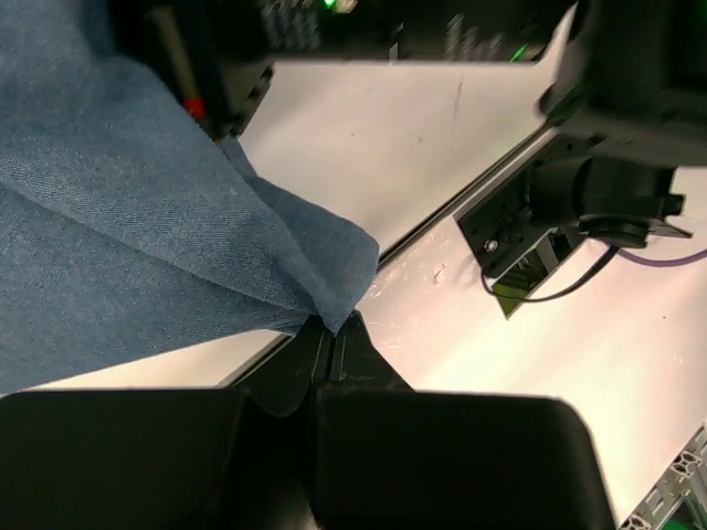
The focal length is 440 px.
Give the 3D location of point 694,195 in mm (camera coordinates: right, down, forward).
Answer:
(422, -91, 531)

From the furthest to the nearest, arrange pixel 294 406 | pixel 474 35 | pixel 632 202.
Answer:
pixel 632 202 → pixel 474 35 → pixel 294 406

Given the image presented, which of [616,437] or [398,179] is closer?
[398,179]

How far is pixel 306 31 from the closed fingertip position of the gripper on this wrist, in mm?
96

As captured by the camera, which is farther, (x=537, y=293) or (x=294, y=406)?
(x=537, y=293)

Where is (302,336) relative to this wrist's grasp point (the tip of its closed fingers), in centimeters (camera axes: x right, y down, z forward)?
(-0.7, 0.1, -3.6)

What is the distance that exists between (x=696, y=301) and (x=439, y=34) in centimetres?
61.6

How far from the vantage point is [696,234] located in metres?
0.544

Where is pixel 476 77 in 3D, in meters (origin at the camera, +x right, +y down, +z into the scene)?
(0.112, -0.174, 0.393)

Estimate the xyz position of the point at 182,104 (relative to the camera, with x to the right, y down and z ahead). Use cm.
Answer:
(-6.1, -5.9, 15.5)

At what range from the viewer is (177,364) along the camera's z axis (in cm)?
32.5

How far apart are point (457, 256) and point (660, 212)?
161 millimetres

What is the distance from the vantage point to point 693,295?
0.562 metres

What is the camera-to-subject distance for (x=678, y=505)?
0.607 m

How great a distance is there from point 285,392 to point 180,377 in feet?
0.925

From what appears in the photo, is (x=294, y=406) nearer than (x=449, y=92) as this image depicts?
Yes

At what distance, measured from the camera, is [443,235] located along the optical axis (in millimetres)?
397

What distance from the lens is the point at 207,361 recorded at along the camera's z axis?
33.3 cm

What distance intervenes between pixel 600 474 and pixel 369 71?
0.367m

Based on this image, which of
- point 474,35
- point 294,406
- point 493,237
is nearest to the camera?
point 294,406

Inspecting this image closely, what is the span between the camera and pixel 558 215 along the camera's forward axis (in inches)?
15.52

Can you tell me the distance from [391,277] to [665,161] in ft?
0.823

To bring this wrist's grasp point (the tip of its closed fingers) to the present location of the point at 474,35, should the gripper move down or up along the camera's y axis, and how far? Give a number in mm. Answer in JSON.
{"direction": "up", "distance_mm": 91}

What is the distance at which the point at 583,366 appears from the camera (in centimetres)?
49.7

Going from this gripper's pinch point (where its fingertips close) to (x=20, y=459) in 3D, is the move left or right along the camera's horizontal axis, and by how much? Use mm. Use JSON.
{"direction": "left", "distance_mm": 18}

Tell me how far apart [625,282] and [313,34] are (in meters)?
0.502

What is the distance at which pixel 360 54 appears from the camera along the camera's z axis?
0.147 metres
